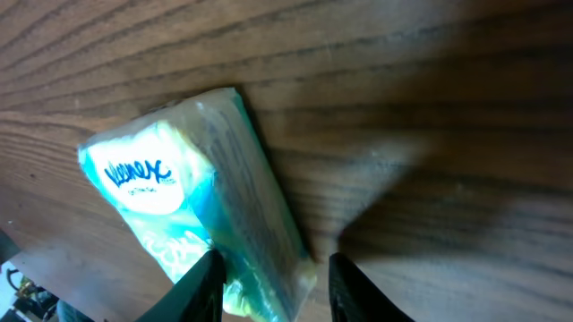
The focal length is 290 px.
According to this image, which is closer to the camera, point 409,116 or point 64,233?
point 409,116

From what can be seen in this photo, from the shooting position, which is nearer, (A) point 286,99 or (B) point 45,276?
(A) point 286,99

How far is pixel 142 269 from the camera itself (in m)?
0.208

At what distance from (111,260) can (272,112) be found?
0.751 ft

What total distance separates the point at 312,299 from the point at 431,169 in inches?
3.25

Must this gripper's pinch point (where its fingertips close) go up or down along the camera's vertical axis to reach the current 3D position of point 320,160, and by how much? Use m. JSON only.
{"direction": "up", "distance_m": 0.035}

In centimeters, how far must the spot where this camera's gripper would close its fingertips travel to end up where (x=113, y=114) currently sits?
8.9

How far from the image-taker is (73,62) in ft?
0.356

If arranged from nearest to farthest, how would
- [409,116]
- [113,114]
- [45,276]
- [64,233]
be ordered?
[409,116] → [113,114] → [64,233] → [45,276]

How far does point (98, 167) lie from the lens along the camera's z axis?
0.088m

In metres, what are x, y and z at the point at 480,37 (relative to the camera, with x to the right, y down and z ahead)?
(0.034, -0.021, 0.050)

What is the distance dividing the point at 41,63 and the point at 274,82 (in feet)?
0.360

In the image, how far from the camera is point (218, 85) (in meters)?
0.083

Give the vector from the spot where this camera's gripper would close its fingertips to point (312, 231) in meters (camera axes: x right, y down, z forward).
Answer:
(0.010, -0.011, 0.004)

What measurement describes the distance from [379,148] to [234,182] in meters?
0.038

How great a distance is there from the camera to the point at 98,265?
0.262m

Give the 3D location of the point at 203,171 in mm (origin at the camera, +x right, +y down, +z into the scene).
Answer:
(-20, 3, 72)

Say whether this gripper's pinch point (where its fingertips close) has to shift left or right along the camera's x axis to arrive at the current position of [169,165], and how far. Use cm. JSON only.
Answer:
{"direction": "left", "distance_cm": 2.8}

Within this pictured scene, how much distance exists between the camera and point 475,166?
6.2cm

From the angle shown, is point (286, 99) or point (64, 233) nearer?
point (286, 99)

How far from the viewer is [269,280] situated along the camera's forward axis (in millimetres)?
86

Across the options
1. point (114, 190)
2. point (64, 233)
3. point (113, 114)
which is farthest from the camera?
point (64, 233)

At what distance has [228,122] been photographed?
0.251 ft

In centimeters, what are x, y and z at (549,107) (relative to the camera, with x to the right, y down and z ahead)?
(4.7, -0.9, 5.1)

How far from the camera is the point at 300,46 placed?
0.066 metres

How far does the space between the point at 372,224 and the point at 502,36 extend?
55mm
